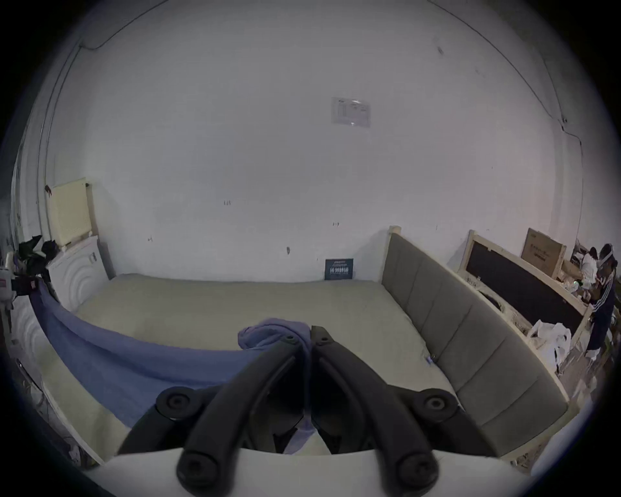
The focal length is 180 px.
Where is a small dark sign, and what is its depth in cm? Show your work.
Pixel: (337, 268)
Endpoints: (325, 269), (352, 268)
Size in the image = √((352 − 325)² + (269 − 268)²) = 27 px
Actual size ≈ 17.4 cm
Depth = focal length × actual size / size in the image = 180 × 17.4 / 27 = 116.0 cm
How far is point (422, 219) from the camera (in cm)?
105.0
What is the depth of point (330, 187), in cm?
94.3
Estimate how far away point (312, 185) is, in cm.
93.3
